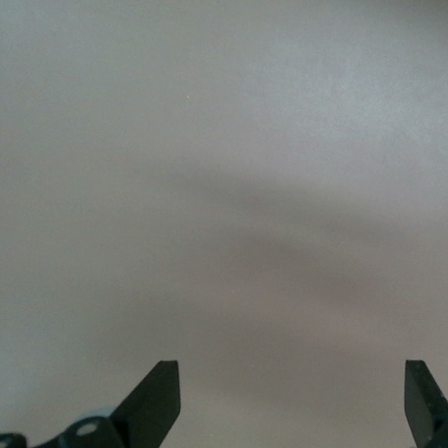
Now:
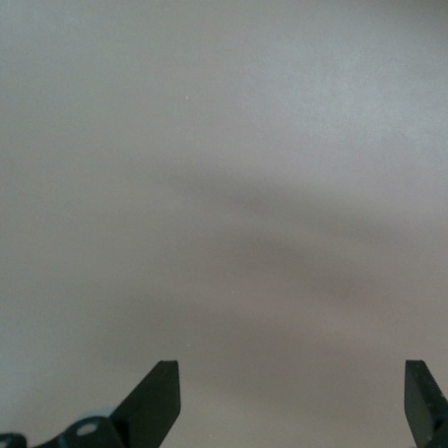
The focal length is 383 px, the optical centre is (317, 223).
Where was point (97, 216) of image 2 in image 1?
[98, 215]
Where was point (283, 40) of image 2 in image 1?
[284, 40]
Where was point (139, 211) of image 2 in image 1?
[140, 210]
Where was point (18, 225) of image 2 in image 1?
[18, 225]
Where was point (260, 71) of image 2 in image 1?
[261, 70]
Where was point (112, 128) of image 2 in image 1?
[113, 127]
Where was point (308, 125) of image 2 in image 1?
[310, 125]
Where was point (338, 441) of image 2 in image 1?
[338, 441]
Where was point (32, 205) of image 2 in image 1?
[32, 204]
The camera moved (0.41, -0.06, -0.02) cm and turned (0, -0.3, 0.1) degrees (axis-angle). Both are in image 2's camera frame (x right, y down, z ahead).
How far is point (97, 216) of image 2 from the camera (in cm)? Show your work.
Same point in image 1: (98, 215)
Lens distortion: small
With the camera's turn undone = (98, 215) rotated by (0, 0.3, -0.1) degrees = (101, 215)
Disparity in x = 101 - 97 = 4 px, too small to triangulate
Estimated depth ≈ 55.8 cm
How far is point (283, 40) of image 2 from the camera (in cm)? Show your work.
Same point in image 1: (284, 40)
Lens distortion: small
With the camera's turn undone = (284, 40) rotated by (0, 0.3, -0.1) degrees = (286, 40)
Disparity in x = 286 - 283 = 3 px, too small to triangulate
Estimated depth ≈ 49.5 cm
